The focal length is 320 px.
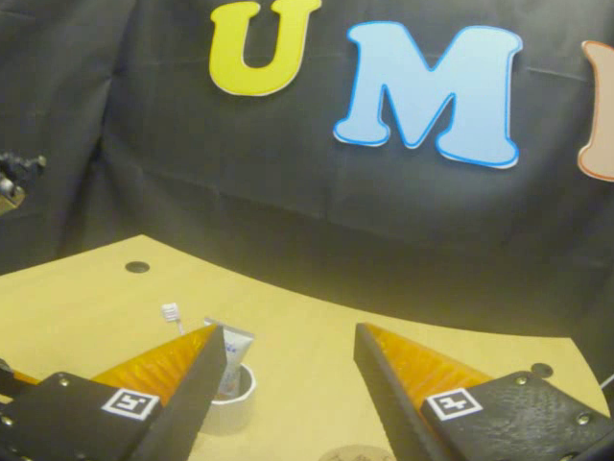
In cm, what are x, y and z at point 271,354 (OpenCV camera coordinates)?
(-5.4, 22.5, 45.0)

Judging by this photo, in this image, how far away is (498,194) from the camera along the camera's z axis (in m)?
0.479

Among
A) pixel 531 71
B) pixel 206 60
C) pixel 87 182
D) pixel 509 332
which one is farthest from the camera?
pixel 87 182

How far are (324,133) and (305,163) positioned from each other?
0.275ft

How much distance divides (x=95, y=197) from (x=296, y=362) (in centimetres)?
101.8

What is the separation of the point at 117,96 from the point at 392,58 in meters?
0.914

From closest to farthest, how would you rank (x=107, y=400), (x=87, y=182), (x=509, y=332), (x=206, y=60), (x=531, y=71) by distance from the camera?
(x=107, y=400) < (x=531, y=71) < (x=509, y=332) < (x=206, y=60) < (x=87, y=182)

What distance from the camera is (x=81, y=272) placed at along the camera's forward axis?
0.539m

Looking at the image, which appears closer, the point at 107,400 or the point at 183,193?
the point at 107,400

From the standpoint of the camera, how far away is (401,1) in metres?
0.467

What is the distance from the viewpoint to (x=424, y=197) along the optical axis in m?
0.546

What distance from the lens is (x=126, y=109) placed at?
829 mm

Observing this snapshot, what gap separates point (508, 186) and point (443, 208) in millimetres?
135

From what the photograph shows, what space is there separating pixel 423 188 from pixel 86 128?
1.089m

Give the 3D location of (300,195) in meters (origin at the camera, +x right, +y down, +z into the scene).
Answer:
(-0.013, -0.085, 0.661)

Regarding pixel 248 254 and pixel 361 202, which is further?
pixel 248 254

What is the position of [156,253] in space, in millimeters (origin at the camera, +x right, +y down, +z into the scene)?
(-382, 74, 722)

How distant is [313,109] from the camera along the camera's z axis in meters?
0.621

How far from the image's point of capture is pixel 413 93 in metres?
0.517

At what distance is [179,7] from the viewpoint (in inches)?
26.62

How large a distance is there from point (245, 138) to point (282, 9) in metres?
0.403

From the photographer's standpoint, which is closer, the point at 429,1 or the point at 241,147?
the point at 429,1

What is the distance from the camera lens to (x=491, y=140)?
0.462 meters
